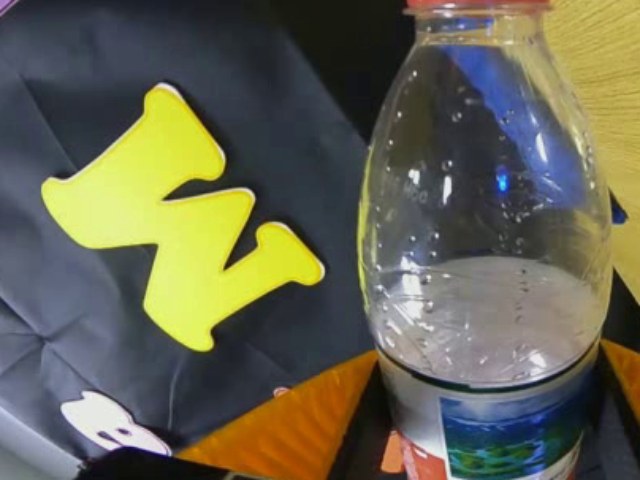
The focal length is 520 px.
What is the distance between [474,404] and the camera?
0.102 metres

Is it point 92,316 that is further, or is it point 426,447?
point 92,316

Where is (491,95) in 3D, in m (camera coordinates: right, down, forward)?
(0.031, -0.030, 0.085)

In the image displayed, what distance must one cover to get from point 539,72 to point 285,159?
0.528 m

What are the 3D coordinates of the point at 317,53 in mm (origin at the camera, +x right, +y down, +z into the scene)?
(-12, -241, 548)

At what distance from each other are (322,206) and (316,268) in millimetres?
94

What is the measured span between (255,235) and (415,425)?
54.2 centimetres

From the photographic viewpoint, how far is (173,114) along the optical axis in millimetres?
602

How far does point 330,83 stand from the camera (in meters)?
0.558

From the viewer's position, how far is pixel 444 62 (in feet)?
0.288

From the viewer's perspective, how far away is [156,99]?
1.959 ft

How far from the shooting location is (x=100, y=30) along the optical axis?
568 millimetres

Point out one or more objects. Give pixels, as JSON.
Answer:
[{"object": "clear water bottle", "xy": [485, 230]}]

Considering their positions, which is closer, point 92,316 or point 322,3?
point 322,3

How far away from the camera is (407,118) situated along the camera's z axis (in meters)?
0.094

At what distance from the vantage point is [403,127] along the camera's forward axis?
0.095 meters

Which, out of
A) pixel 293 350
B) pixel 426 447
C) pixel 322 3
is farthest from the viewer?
pixel 293 350

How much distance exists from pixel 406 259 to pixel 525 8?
6.1 cm
